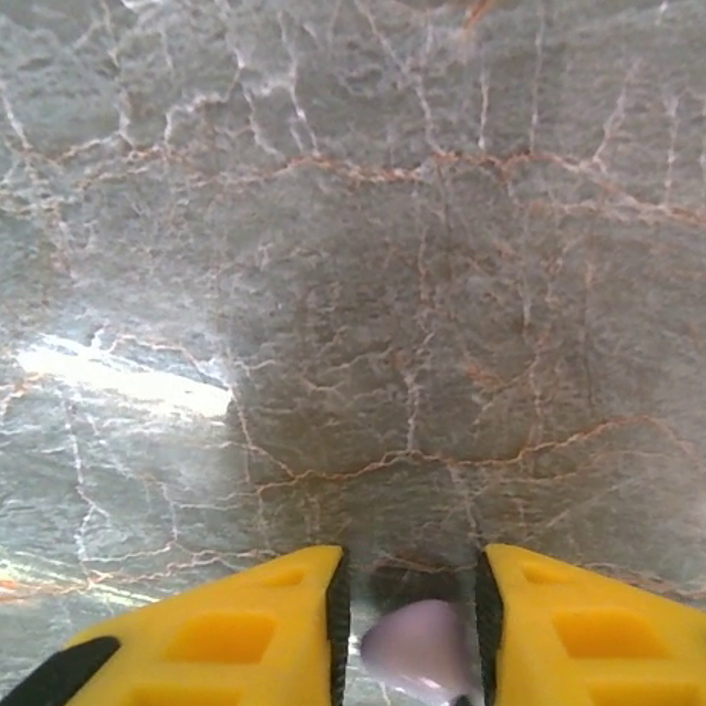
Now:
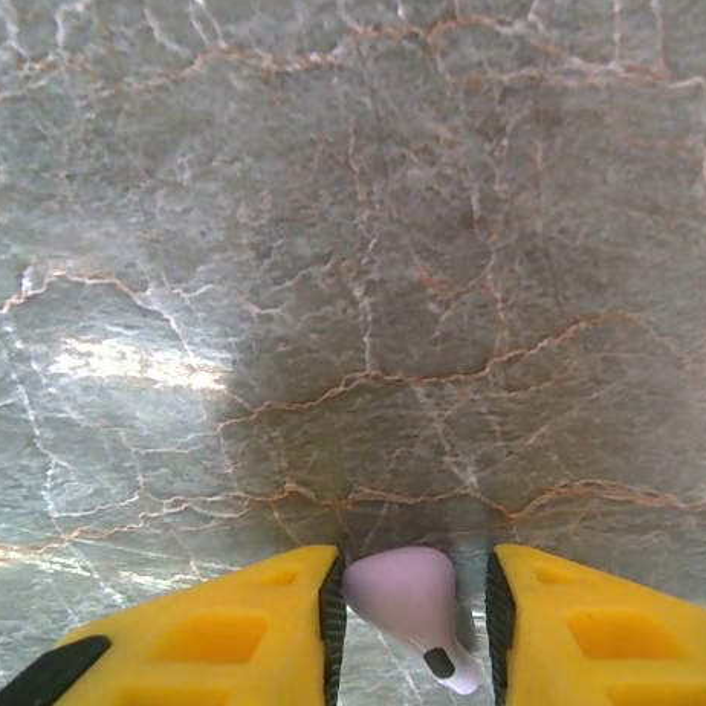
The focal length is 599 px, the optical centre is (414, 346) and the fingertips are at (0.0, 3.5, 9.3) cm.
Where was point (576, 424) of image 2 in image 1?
[594, 512]
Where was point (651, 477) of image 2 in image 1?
[657, 564]
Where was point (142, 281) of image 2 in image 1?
[207, 351]
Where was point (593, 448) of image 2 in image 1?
[607, 534]
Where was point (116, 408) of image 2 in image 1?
[163, 464]
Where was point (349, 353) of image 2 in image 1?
[393, 432]
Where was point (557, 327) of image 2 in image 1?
[586, 425]
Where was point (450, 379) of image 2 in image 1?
[483, 463]
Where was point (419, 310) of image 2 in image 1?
[463, 400]
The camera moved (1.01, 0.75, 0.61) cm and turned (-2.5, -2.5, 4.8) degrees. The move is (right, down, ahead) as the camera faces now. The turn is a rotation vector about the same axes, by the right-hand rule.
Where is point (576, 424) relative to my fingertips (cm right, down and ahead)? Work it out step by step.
Match in image 1: (594, 512)
Lens distortion: small
Corrected for the turn = (594, 512) rotated by (2.5, 2.5, -4.8) degrees = (633, 470)
Shift in x = 633 - 576 = 57 px
Pixels from centre = 633 - 414 = 219 px
Depth = (focal length * move right - pixels from centre * move ahead) / shift = (599 * 1.01 - 219 * 0.61) / 57 = (604.99 - 133.59) / 57 = 471.4 / 57 = 8.3 cm
Right of the camera = (x - centre x) * depth / focal length = (576 - 414) * 8.3 / 599 = 2.2 cm
Down from the camera = (y - centre y) * depth / focal length = (424 - 346) * 8.3 / 599 = 1.1 cm
From the fingertips = (right, down, depth) - fingertips = (2.2, 1.1, 8.3) - (0.0, 3.5, 9.3) = (2.2, -2.4, -1.0) cm
Is that point where the fingertips would close? no
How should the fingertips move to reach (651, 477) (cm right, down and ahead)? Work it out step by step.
Match in image 1: (657, 564)
Lens distortion: small
Corrected for the turn = (657, 564) rotated by (2.5, 2.5, -4.8) degrees = (701, 517)
Shift in x = 701 - 651 = 50 px
Pixels from centre = 701 - 414 = 287 px
Depth = (focal length * move right - pixels from centre * move ahead) / shift = (599 * 1.01 - 287 * 0.61) / 50 = (604.99 - 175.07) / 50 = 429.92 / 50 = 8.6 cm
Right of the camera = (x - centre x) * depth / focal length = (651 - 414) * 8.6 / 599 = 3.4 cm
Down from the camera = (y - centre y) * depth / focal length = (477 - 346) * 8.6 / 599 = 1.9 cm
From the fingertips = (right, down, depth) - fingertips = (3.4, 1.9, 8.6) - (0.0, 3.5, 9.3) = (3.4, -1.6, -0.7) cm
Is that point where the fingertips would close? maybe
